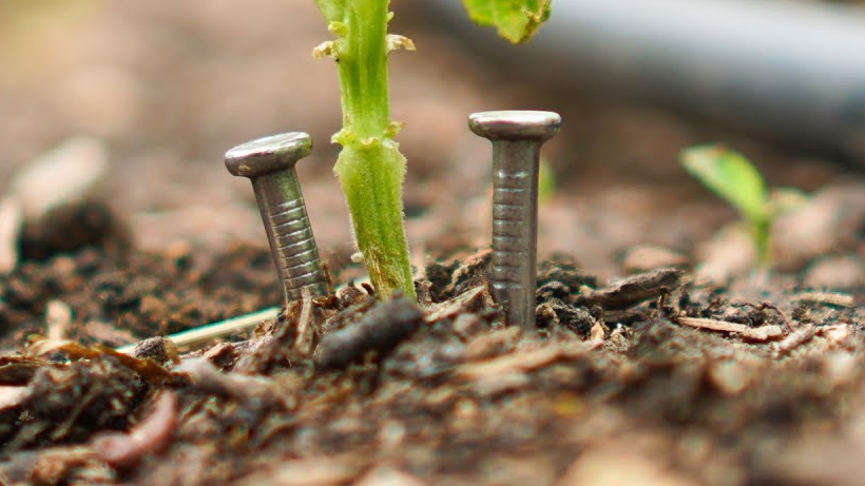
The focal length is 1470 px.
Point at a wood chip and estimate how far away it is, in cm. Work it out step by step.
Position in the image: (632, 289)
Edge pixels: (580, 303), (681, 276)
Size in pixels = sqrt((681 - 580)**2 + (303 - 276)**2) = 105 px
Real size ~ 1.2 cm
Depth = focal length * real size / size in pixels = 1470 * 1.2 / 105 = 16.8 cm
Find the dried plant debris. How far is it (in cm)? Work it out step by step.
Position in the image: (369, 333)
Edge pixels: (314, 362), (418, 308)
Size in pixels = sqrt((418 - 314)**2 + (362 - 308)**2) = 117 px
Real size ~ 1.1 cm
Depth = focal length * real size / size in pixels = 1470 * 1.1 / 117 = 13.8 cm
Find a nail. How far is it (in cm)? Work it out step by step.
Position in the image: (514, 202)
Edge pixels: (514, 111), (514, 324)
Size in pixels = 324 - 111 = 213 px
Real size ~ 2.2 cm
Depth = focal length * real size / size in pixels = 1470 * 2.2 / 213 = 15.2 cm
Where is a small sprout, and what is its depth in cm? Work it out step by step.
Position in the image: (741, 190)
Edge pixels: (696, 146), (771, 261)
Size in pixels = sqrt((771 - 696)**2 + (261 - 146)**2) = 137 px
Real size ~ 1.9 cm
Depth = focal length * real size / size in pixels = 1470 * 1.9 / 137 = 20.4 cm
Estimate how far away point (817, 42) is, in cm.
26.7
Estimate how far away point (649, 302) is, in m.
0.166
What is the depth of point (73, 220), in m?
0.216
